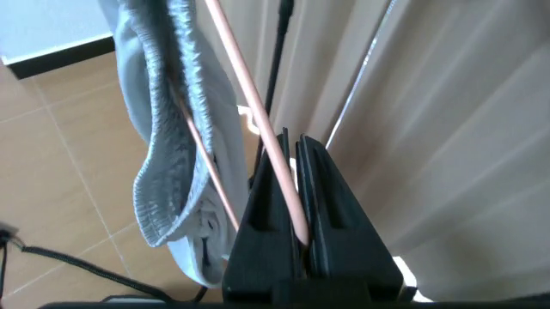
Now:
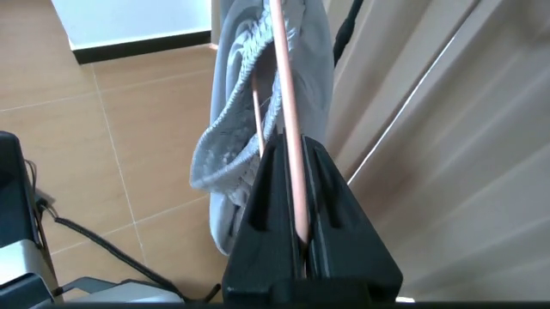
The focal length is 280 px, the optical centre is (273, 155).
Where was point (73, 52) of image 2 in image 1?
[8, 67]
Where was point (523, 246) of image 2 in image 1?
[491, 190]
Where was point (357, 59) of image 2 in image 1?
[308, 29]
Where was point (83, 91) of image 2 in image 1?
[29, 108]
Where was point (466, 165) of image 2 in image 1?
[429, 120]
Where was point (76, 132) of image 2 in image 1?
[29, 153]
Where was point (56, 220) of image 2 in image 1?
[23, 249]
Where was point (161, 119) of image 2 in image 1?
[120, 124]
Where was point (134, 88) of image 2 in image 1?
[86, 96]
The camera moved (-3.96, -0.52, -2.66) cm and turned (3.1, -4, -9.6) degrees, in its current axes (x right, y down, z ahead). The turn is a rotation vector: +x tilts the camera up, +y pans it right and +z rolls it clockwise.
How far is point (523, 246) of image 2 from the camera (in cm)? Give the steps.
Same point in image 1: (491, 190)
Lens distortion: small
Without the rotation = (491, 190) rotated by (-3.1, 4, 9.6) degrees = (516, 248)
Shift in x = 516 - 523 = -7 px, too small to triangulate
Estimated depth ≈ 63.8 cm
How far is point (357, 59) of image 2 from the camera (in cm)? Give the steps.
Same point in image 1: (308, 29)
Lens distortion: small
Without the rotation = (308, 29) rotated by (-3.1, 4, 9.6) degrees = (346, 54)
Shift in x = 346 - 357 = -11 px
Pixels from centre = 346 - 273 = 73 px
Depth = (focal length × move right - pixels from centre × move ahead) / shift = (280 × (-3.96) - 73 × (-2.66)) / (-11) = (-1108.8 - (-194.18)) / (-11) = -914.62 / (-11) = 83.1 cm
